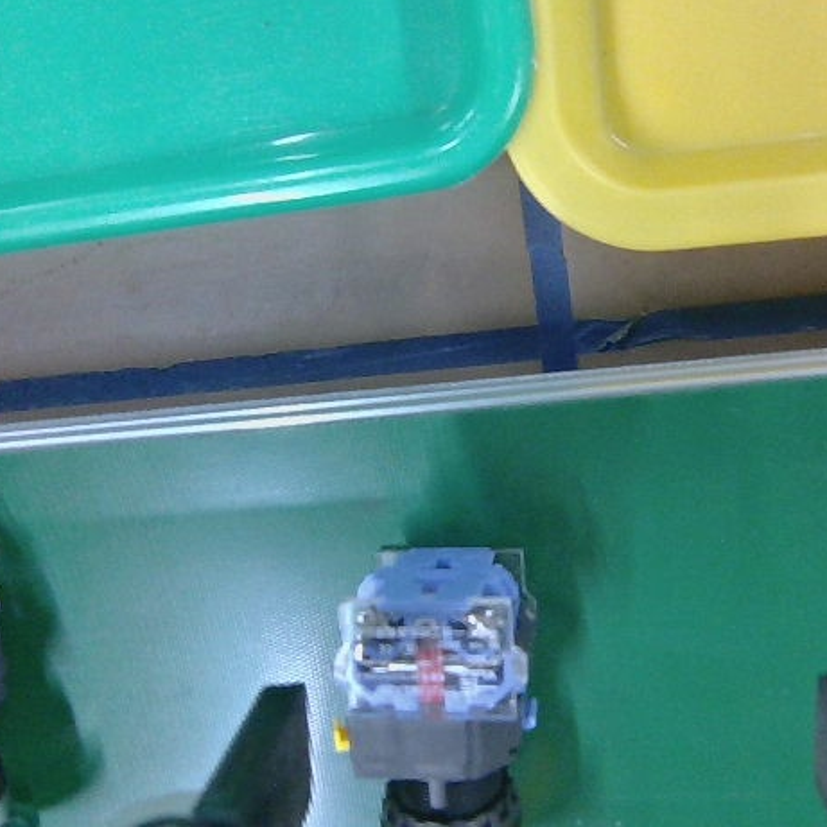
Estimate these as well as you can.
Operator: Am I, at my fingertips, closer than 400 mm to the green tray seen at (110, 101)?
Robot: Yes
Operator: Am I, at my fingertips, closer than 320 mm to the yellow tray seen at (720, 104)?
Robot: Yes
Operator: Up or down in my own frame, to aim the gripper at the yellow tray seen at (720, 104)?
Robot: Up
